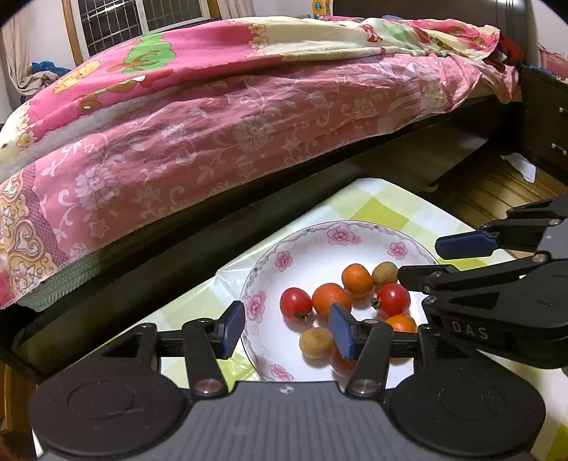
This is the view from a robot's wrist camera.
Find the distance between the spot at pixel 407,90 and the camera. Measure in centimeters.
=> 32.7 centimeters.
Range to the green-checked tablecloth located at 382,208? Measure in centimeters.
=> 30.8 centimeters.
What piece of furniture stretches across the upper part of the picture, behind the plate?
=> A bed
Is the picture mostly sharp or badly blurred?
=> Mostly sharp
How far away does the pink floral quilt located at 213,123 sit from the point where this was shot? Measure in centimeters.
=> 22.6 centimeters.
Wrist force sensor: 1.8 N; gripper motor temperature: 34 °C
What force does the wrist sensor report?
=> 1.8 N
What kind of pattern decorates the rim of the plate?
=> Pink flowers
